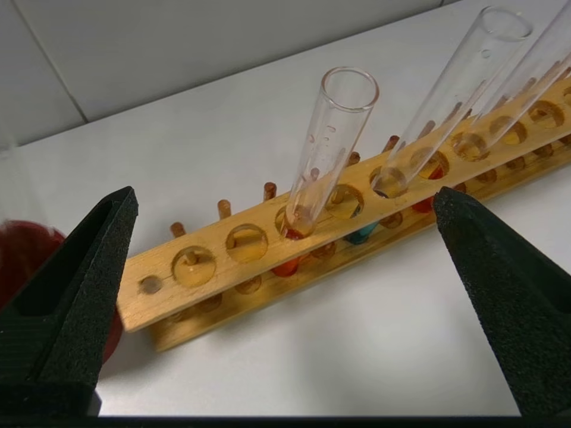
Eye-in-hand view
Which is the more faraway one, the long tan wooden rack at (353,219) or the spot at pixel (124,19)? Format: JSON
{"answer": "spot at pixel (124,19)"}

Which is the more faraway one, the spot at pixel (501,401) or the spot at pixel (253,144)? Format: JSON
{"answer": "spot at pixel (253,144)"}

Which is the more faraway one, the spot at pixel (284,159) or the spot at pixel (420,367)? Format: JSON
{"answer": "spot at pixel (284,159)"}

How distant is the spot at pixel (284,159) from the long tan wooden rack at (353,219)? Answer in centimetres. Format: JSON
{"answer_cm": 13.4}

